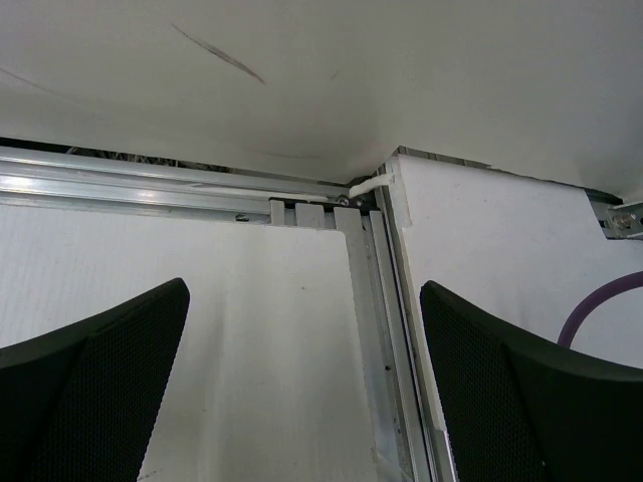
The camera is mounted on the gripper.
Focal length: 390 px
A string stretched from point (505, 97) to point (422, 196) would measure 8.7 cm.
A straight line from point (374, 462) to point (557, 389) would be 17.0 cm long.
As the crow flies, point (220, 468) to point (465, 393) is 12.9 cm.
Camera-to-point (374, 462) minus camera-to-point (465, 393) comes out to 10.1 cm.
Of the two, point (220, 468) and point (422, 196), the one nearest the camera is point (220, 468).
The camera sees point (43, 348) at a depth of 8.5 cm.
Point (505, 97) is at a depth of 26.4 cm.
